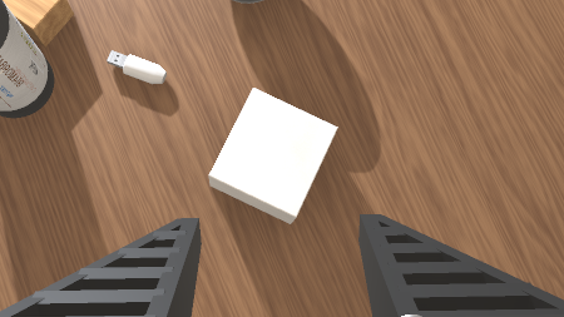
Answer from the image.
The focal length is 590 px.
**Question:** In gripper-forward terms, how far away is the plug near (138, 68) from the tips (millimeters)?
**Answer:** 266 millimeters

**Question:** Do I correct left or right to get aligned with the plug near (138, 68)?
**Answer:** Left

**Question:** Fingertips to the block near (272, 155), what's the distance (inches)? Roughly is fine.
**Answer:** 9 inches

